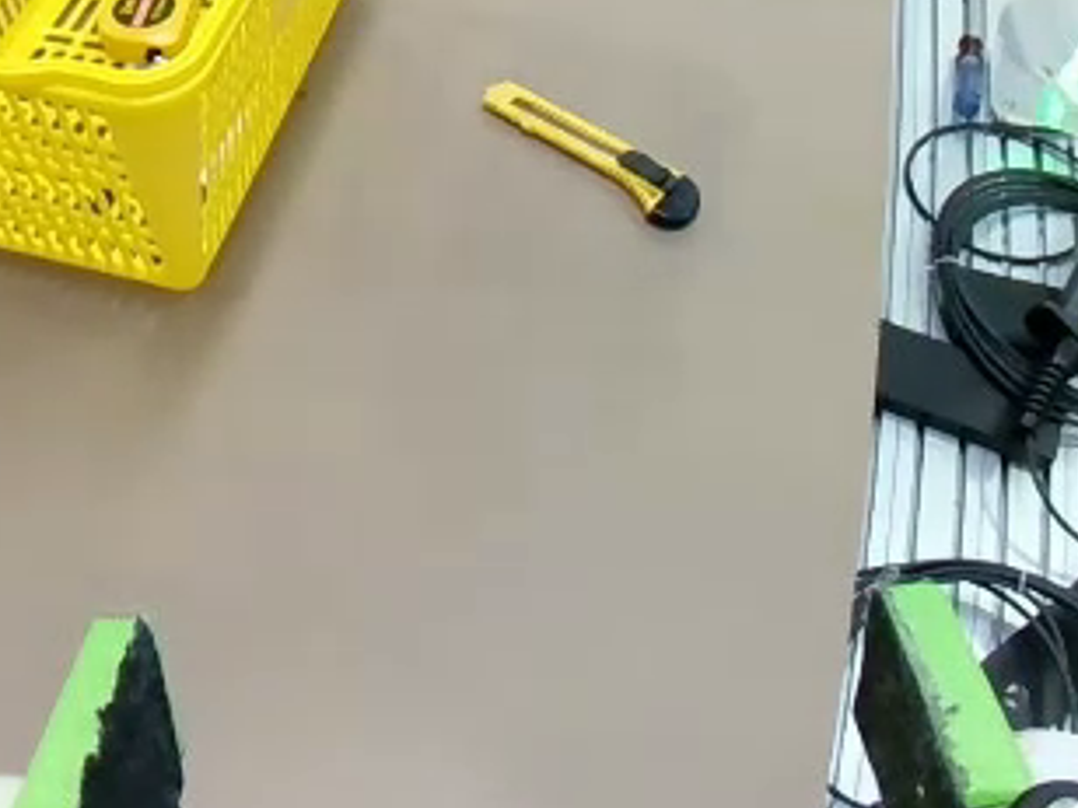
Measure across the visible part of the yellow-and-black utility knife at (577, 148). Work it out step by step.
Actual span ≈ 14.3 cm
Opposite edges: (483, 96), (695, 214)
Span in pixels = √((695 - 483)² + (214 - 96)²) = 243 px
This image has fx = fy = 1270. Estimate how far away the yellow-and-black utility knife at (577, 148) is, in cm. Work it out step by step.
Distance = focal length · actual span / span in pixels = 1270 · 14.3 / 243 = 74.7 cm
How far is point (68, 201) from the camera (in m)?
0.586
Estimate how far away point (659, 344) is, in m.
0.642
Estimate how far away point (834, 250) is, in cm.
68.5
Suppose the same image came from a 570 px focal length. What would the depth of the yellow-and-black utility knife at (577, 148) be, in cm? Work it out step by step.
Distance = focal length · actual span / span in pixels = 570 · 14.3 / 243 = 33.5 cm
